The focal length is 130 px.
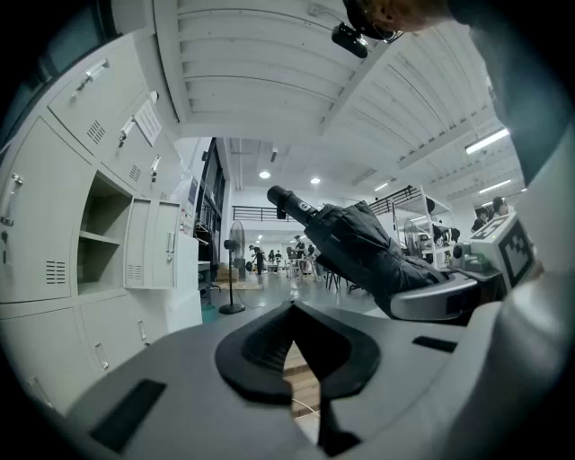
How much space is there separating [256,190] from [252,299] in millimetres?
5305

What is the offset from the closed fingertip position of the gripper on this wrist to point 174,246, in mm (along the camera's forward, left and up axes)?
(411, 541, -19)

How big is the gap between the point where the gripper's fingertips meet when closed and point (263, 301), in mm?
2794

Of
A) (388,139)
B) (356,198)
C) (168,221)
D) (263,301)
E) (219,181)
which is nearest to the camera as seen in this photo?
(168,221)

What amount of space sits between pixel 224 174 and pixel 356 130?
5.734 metres

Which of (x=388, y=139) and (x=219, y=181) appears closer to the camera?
(x=388, y=139)

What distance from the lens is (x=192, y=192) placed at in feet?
6.774

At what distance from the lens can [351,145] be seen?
73.31 inches

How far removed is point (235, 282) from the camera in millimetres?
3883

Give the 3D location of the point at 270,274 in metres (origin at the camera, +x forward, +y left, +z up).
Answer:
(5.149, 0.711, -1.706)

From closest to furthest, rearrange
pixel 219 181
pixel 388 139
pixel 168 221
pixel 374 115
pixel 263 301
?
1. pixel 168 221
2. pixel 374 115
3. pixel 388 139
4. pixel 263 301
5. pixel 219 181

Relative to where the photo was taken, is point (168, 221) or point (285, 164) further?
point (285, 164)

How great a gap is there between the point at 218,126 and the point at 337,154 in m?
1.793

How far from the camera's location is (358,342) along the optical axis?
0.045m

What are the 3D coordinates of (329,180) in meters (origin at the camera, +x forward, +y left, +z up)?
(5.628, -1.770, 2.248)

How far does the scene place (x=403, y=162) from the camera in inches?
85.12

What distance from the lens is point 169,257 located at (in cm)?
49.9

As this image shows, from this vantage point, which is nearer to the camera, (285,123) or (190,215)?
(285,123)

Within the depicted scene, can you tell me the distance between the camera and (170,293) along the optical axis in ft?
2.105

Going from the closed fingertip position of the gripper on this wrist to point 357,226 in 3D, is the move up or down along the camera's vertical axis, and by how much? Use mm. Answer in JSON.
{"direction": "up", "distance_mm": 58}

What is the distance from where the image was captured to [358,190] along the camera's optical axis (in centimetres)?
590.6

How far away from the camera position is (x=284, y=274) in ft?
16.570

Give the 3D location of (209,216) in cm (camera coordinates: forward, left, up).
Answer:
(414.9, 264.9, 47.3)

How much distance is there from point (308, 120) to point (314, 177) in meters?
4.199

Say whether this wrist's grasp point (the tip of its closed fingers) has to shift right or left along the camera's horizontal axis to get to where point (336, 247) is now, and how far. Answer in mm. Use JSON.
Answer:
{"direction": "right", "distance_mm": 42}

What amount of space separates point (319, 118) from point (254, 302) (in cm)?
321.9

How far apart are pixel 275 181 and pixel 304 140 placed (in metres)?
4.492
